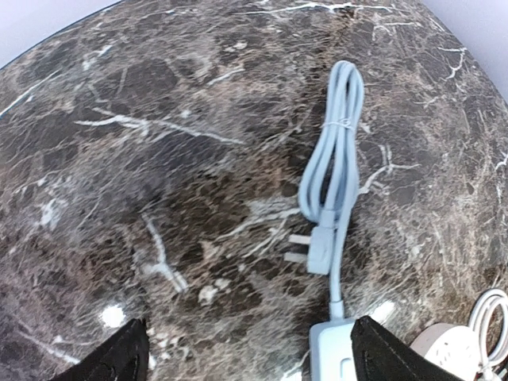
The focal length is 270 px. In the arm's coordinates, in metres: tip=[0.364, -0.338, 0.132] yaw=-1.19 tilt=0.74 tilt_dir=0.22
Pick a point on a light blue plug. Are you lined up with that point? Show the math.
Light blue plug: at (321, 246)
Going straight down, the gripper lands at: (232, 305)
Error right in the picture ~ 0.062 m
Error up in the picture ~ 0.043 m
Picture right, in the arm's axes = (cos(yaw), sin(yaw)) = (cos(-1.19), sin(-1.19)) = (0.372, -0.928)
Picture up, in the arm's axes = (-sin(yaw), cos(yaw)) = (0.928, 0.372)
Move = error right * picture right + error up * picture up = 0.062 * (0.372, -0.928) + 0.043 * (0.928, 0.372) = (0.063, -0.042) m
Target = tip + move = (0.364, -0.338) + (0.063, -0.042) = (0.427, -0.380) m
Length of the move = sqrt(0.063**2 + (-0.042)**2) = 0.076 m
Lined up (within 0.02 m)? 0.076 >= 0.02, so no
